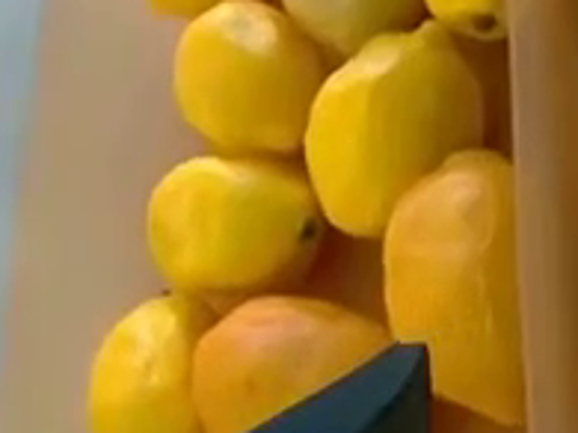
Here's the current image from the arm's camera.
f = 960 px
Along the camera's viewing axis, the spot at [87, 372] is 34.7 centimeters out.
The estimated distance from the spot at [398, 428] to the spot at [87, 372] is 26.6 centimeters.
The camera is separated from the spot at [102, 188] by 37.0 centimeters.
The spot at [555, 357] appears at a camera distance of 23.7 centimeters.
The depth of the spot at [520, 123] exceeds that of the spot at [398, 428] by 14.2 centimeters.
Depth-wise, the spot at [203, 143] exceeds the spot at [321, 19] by 8.6 centimeters.
